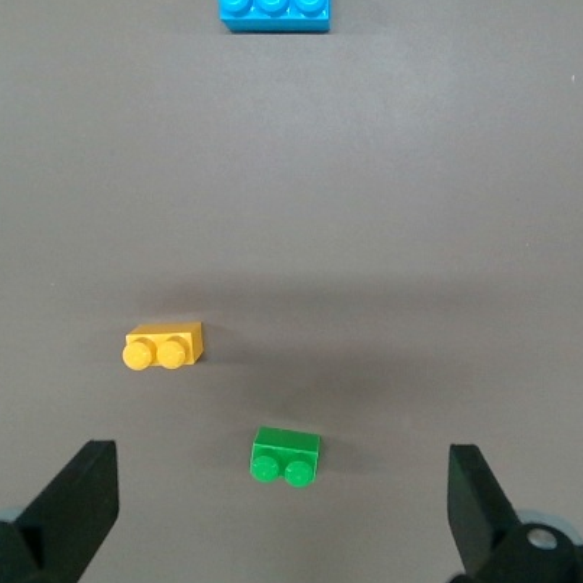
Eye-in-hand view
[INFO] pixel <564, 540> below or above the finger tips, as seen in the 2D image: Below.
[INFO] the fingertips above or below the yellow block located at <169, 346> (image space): Below.
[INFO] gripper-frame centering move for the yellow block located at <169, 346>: 12.6 centimetres left; 6.0 centimetres down.
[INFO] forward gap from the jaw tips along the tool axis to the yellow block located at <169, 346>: 33.4 centimetres.
